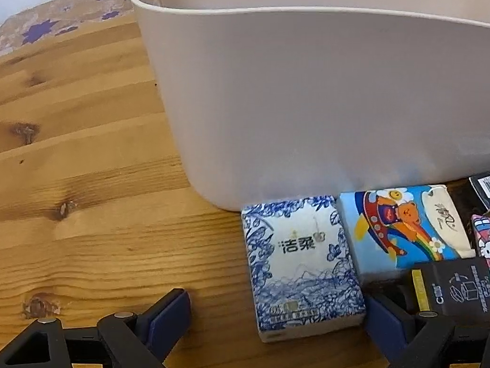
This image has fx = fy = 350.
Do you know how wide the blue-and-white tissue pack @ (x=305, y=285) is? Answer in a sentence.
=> The blue-and-white tissue pack @ (x=305, y=285) has a width of 4.5cm.
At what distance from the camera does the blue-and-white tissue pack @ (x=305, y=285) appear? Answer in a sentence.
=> The distance from the camera to the blue-and-white tissue pack @ (x=305, y=285) is 14.8cm.
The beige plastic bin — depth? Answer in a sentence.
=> The photo places the beige plastic bin at a depth of 10.6cm.
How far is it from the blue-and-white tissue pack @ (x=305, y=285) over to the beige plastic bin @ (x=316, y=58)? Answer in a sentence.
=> From the blue-and-white tissue pack @ (x=305, y=285) to the beige plastic bin @ (x=316, y=58) it is 9.1cm.
